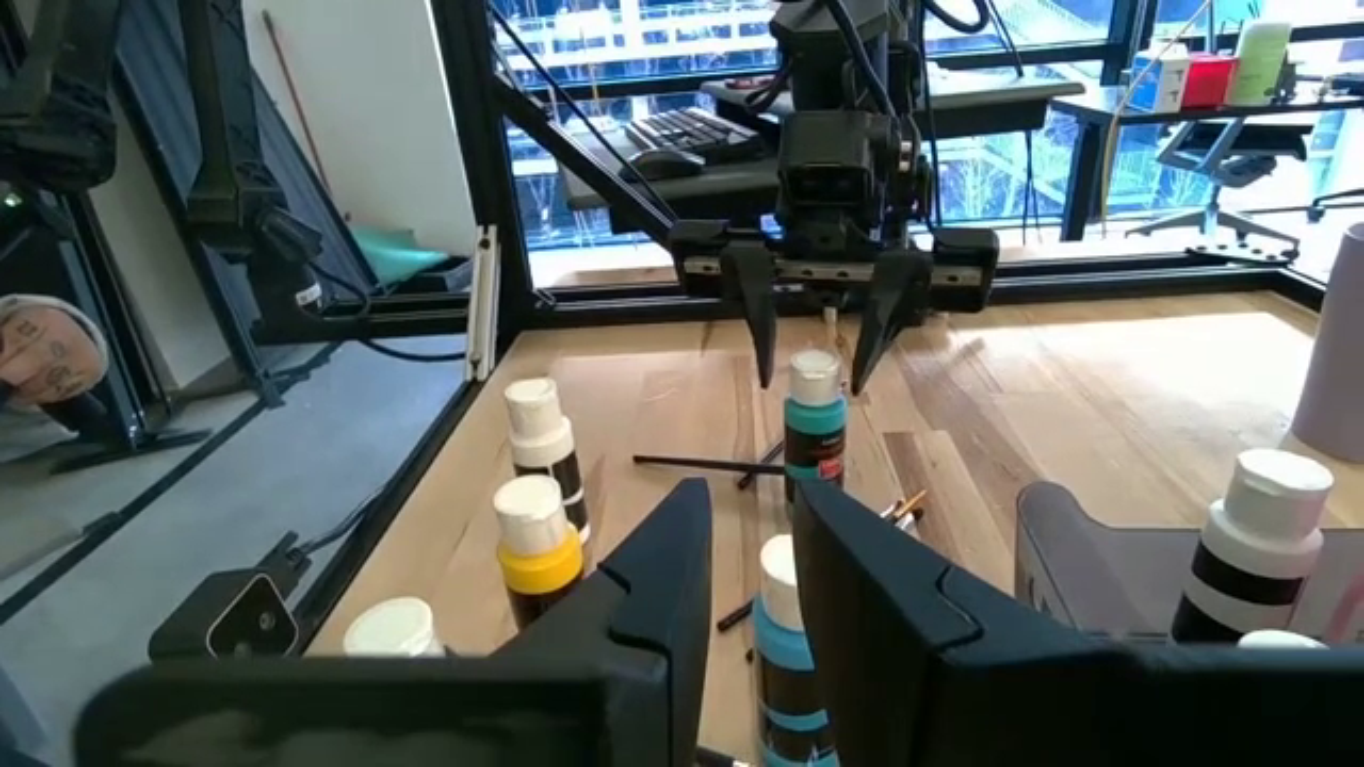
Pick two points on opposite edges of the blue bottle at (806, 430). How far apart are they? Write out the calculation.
True span ≈ 3.2 cm
Edges: (785, 430), (845, 430)
Span in the image = 845 − 785 = 60 px
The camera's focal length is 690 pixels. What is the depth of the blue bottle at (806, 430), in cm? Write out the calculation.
Depth = focal length × true span / span in the image = 690 × 3.2 / 60 = 36.8 cm
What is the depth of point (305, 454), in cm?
217.0
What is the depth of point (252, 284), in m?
0.686
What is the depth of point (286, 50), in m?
3.196
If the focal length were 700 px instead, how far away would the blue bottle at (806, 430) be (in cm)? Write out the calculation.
Depth = focal length × true span / span in the image = 700 × 3.2 / 60 = 37.3 cm
